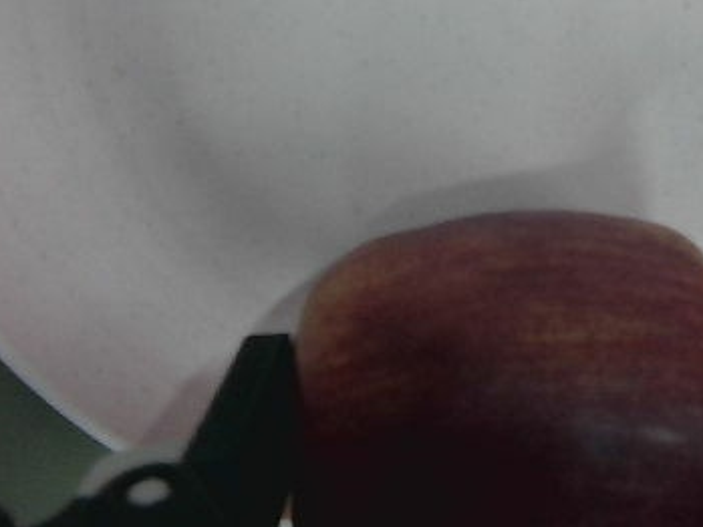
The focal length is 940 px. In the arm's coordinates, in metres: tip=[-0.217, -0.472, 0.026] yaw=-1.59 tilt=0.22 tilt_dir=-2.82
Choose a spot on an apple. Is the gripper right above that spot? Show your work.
Apple: at (526, 435)
Where the gripper would land: (549, 367)
Error right in the image ≈ -0.007 m
Error up in the image ≈ 0.020 m (measured parallel to the ground, though from here the point appears below the landing spot)
Image right, in the arm's axes = (cos(yaw), sin(yaw)) = (cos(-1.59), sin(-1.59)) = (-0.019, -1.000)
Image up, in the arm's axes = (-sin(yaw), cos(yaw)) = (1.000, -0.019)
Move = error right × image right + error up × image up = -0.007 × (-0.019, -1.000) + 0.020 × (1.000, -0.019) = (0.020, 0.007) m
Target = tip + move = (-0.217, -0.472) + (0.020, 0.007) = (-0.197, -0.465) m
Distance to move = √(0.020² + 0.007²) = 0.021 m
Lined up (within 0.02 m)? 0.021 ≥ 0.02, so no
